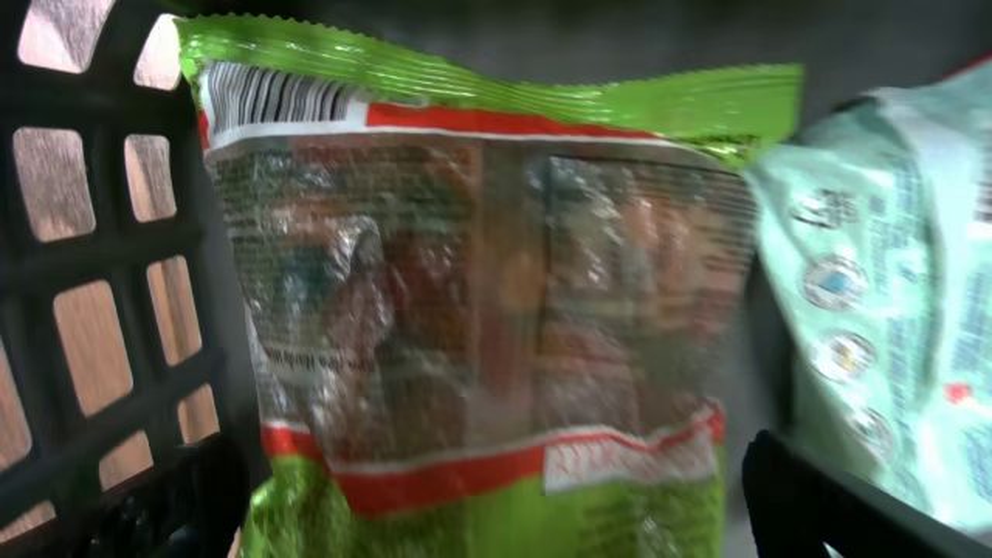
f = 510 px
If a waterline drawn on the image rose steadily from its bottom edge, which of the barcode at pixel (259,95) or the packet at pixel (493,245) would it reach last? Answer in JSON. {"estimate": "the barcode"}
Trimming the picture from its left side, which would disappear sooner: the barcode at pixel (259,95) or the packet at pixel (493,245)? Answer in JSON. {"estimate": "the barcode"}
After rotating the picture half a turn, is the packet at pixel (493,245) on the right or left of the barcode at pixel (259,95)? Answer in JSON. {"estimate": "left"}
